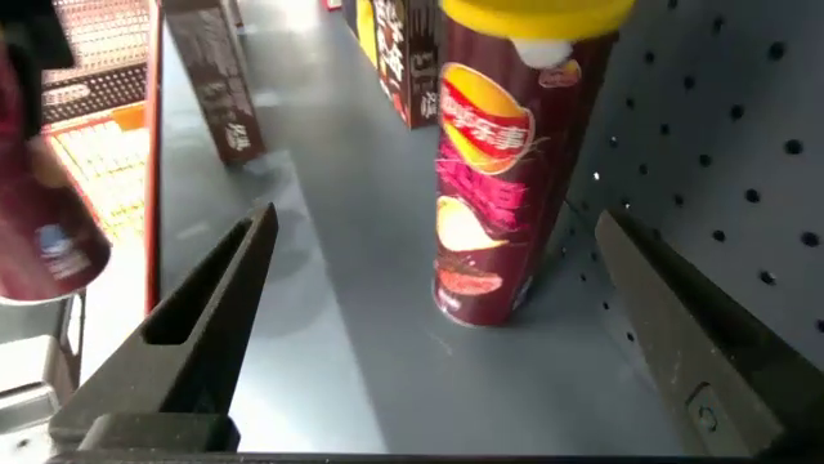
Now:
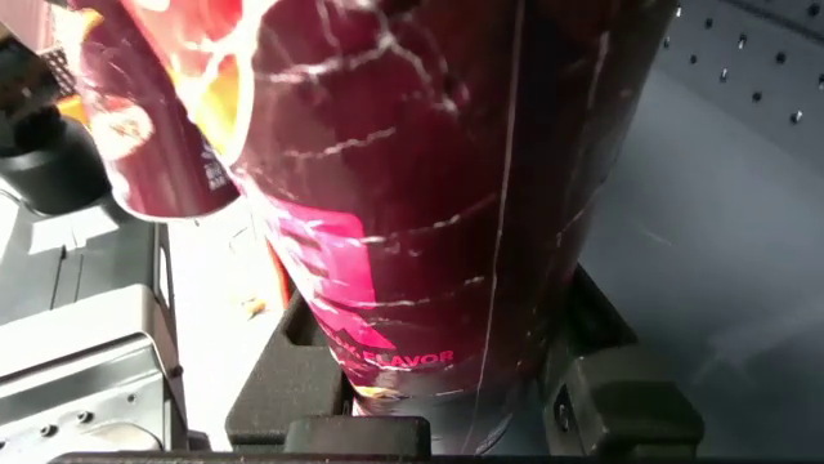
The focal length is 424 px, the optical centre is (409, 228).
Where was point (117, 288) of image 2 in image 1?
[26, 337]
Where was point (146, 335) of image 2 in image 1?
[45, 384]
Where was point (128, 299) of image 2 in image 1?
[34, 350]
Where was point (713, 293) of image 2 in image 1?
[477, 391]
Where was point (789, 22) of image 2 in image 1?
hidden
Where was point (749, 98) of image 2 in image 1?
hidden
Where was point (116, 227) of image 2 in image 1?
hidden
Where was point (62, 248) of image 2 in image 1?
out of view
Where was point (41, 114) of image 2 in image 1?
out of view
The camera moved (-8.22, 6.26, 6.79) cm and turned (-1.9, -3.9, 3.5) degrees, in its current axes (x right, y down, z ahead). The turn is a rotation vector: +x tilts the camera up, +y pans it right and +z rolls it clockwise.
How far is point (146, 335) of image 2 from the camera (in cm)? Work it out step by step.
Same point in image 1: (45, 384)
Lens distortion: small
Corrected for the turn = (45, 384) rotated by (1.9, 3.9, -3.5) degrees = (105, 380)
Parallax in y = 380 − 335 = 45 px
Pixels from centre = 380 − 228 = 152 px
Depth = (focal length × move down − pixels from centre × move ahead) / parallax = (424 × 6.26 − 152 × 6.79) / 45 = (2654.24 − 1032.08) / 45 = 1622.16 / 45 = 36.0 cm
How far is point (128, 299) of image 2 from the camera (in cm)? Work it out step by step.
Same point in image 1: (34, 350)
Lens distortion: small
Corrected for the turn = (34, 350) rotated by (1.9, 3.9, -3.5) degrees = (93, 349)
Parallax in y = 349 − 299 = 50 px
Pixels from centre = 349 − 228 = 121 px
Depth = (focal length × move down − pixels from centre × move ahead) / parallax = (424 × 6.26 − 121 × 6.79) / 50 = (2654.24 − 821.59) / 50 = 1832.65 / 50 = 36.7 cm
